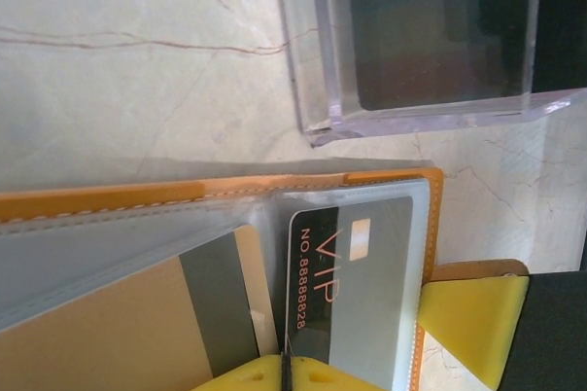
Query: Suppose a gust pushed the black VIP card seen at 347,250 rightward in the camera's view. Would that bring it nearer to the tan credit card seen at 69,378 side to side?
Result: no
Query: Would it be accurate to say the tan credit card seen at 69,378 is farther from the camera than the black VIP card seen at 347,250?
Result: no
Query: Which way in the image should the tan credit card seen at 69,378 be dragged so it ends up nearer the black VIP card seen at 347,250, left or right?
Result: right
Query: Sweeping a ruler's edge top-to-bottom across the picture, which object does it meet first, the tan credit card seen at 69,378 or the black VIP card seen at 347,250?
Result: the black VIP card
